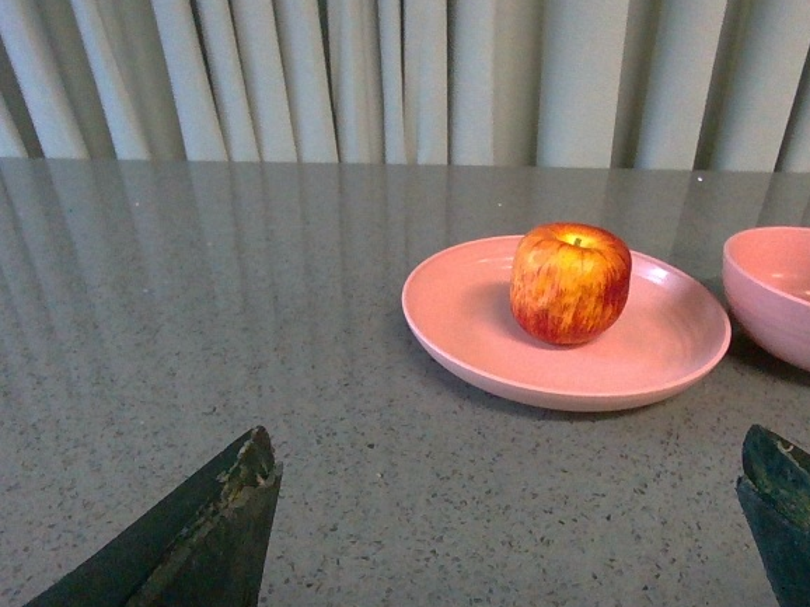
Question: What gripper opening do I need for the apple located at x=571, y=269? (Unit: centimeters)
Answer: 6.4 cm

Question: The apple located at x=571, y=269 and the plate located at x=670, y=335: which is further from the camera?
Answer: the plate

